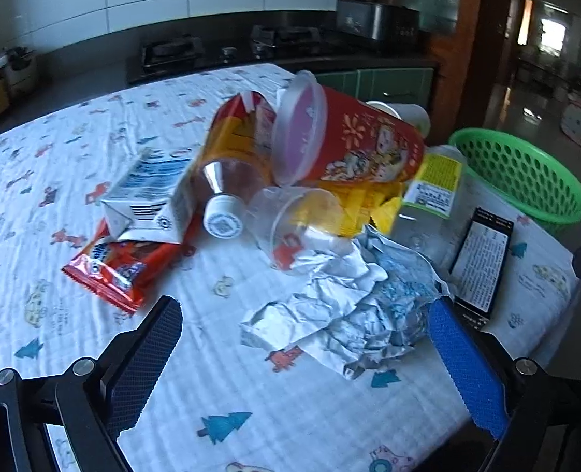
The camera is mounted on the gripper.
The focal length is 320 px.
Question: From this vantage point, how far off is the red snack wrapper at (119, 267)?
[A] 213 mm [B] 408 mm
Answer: [A] 213 mm

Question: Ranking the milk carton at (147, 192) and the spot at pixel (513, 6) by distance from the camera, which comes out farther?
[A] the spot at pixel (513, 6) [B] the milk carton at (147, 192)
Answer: [A] the spot at pixel (513, 6)

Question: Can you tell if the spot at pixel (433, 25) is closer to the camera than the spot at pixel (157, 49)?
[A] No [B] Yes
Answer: [A] No

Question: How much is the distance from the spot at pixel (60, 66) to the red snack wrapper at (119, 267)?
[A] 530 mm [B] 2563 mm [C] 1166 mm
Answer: [C] 1166 mm

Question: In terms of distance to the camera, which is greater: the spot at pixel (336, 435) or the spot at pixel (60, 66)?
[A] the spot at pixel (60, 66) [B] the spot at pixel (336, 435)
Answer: [A] the spot at pixel (60, 66)

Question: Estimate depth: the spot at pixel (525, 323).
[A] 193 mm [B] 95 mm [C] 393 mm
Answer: [A] 193 mm

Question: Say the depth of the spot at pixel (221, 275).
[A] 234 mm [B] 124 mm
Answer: [A] 234 mm

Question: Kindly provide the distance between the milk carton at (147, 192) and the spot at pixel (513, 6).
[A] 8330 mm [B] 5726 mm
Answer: [B] 5726 mm

